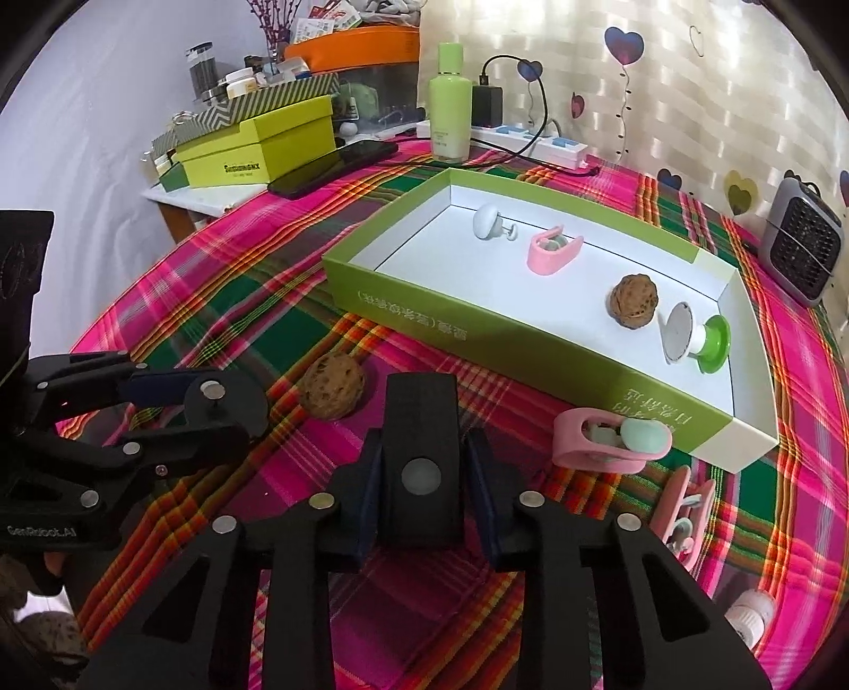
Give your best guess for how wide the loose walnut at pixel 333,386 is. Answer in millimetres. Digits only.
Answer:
25
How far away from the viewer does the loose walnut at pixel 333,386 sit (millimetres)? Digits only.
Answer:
125
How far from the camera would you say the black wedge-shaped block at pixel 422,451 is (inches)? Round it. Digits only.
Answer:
4
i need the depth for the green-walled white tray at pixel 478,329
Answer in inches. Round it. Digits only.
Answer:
5
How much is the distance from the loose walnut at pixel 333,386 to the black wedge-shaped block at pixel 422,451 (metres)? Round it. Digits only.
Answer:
0.04
